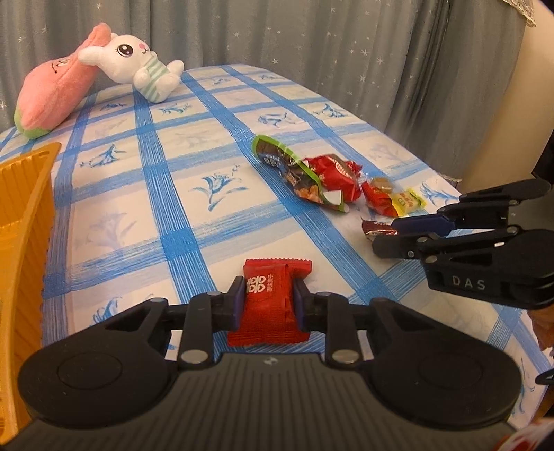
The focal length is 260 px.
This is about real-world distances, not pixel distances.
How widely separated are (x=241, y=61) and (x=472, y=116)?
1.012m

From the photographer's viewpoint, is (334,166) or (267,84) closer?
(334,166)

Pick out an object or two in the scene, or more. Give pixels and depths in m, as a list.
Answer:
- green-edged bag (297, 173): 0.241 m
- dark wrapper (375, 228): 0.204 m
- bright red candy packet (268, 305): 0.132 m

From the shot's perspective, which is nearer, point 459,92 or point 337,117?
point 337,117

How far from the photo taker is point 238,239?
8.23 inches

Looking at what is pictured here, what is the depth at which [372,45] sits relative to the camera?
0.814 m

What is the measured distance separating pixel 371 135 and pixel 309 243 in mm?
250

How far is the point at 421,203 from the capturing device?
249 mm

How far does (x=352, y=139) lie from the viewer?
350 millimetres

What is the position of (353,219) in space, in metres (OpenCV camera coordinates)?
(0.079, 0.000, 0.237)

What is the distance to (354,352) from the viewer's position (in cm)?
6.1

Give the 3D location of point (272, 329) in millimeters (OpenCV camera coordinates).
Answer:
(1, 58, 129)

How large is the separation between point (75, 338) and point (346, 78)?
114.0 cm

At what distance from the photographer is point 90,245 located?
18.6cm

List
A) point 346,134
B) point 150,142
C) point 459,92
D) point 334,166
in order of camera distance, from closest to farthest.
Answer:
point 334,166
point 150,142
point 346,134
point 459,92

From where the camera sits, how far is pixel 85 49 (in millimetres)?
269

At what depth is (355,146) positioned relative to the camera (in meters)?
0.336

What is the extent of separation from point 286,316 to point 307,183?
0.454 ft
